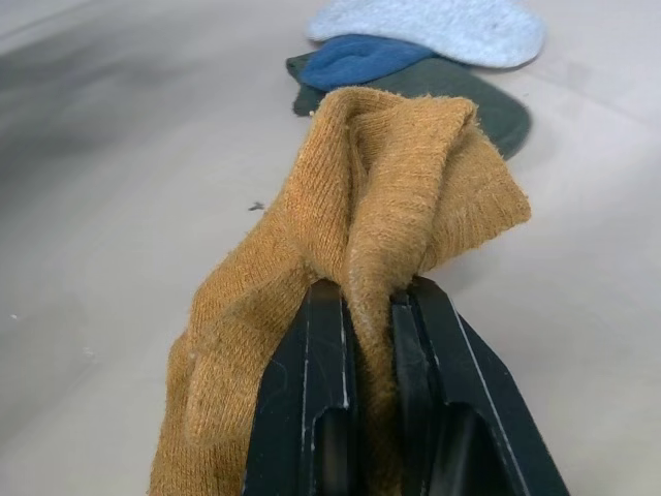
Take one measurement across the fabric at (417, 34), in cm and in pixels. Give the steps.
Real size: about 17.6 cm
Opposite edges: (308, 34), (544, 34)
Size in pixels = 544 - 308 = 236 px
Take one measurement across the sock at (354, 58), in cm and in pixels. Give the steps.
Real size: about 7.8 cm
Opposite edges: (303, 71), (413, 44)
Size in pixels = sqrt((413 - 303)^2 + (71 - 44)^2) = 113 px
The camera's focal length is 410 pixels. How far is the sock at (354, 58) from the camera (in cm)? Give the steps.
Depth = focal length * real size / size in pixels = 410 * 7.8 / 113 = 28.3 cm
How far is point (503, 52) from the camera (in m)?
0.26
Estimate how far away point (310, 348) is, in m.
0.06
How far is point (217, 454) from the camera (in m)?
0.07
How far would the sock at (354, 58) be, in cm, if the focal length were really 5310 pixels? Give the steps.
Depth = focal length * real size / size in pixels = 5310 * 7.8 / 113 = 366.5 cm
